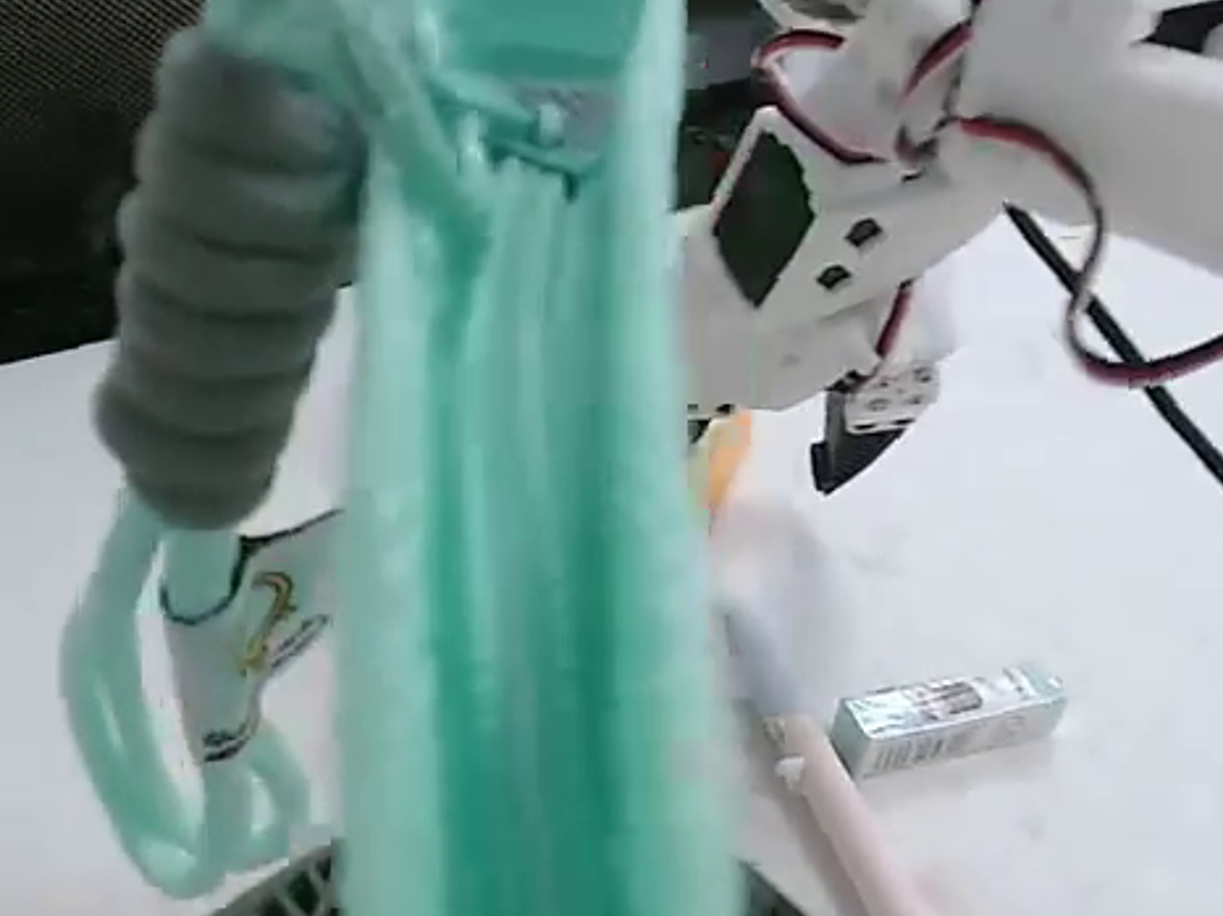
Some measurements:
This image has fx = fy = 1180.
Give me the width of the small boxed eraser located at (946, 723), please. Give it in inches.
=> 0.8 in, roughly.
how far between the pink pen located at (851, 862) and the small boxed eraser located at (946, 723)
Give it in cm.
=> Best guess: 4.9 cm.
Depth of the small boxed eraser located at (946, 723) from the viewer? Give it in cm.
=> Close to 30.6 cm.
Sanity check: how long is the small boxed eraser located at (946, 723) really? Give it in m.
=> 0.061 m end to end.
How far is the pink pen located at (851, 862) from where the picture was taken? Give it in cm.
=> That's 28.6 cm.
